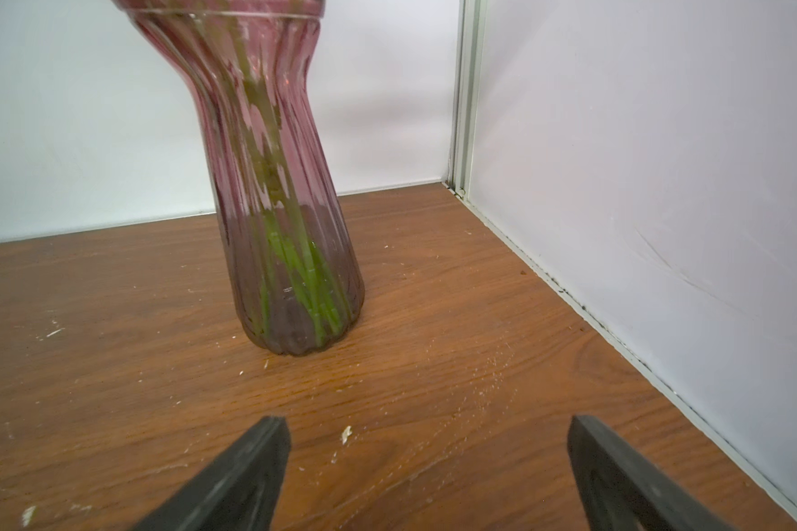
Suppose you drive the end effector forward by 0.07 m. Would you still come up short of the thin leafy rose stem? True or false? true
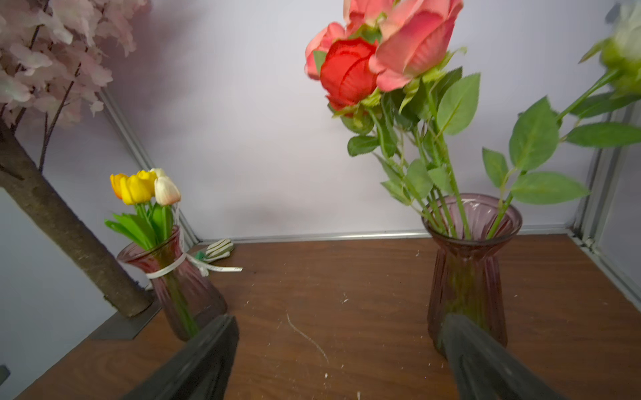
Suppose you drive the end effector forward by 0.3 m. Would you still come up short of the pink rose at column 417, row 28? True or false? false
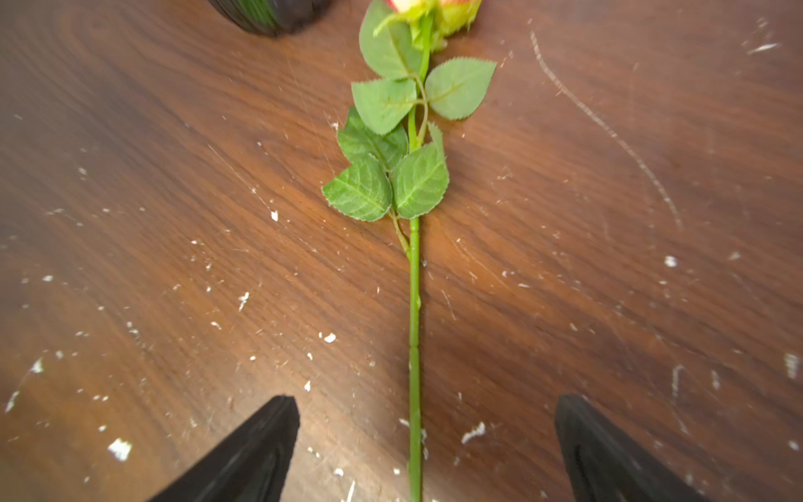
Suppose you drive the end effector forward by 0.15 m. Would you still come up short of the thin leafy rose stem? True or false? false
